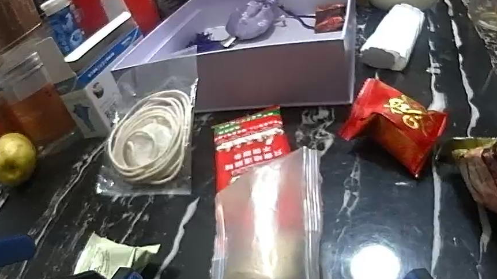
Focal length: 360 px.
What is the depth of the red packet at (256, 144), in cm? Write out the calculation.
Real span ≈ 5.3 cm
Opposite edges: (215, 158), (285, 136)
Apparent span = √((285 − 215)² + (158 − 136)²) = 73 px
Depth = focal length × real span ÷ apparent span = 360 × 5.3 ÷ 73 = 26.1 cm
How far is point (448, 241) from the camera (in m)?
0.175
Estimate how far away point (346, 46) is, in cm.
25.6
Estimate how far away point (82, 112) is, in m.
0.315
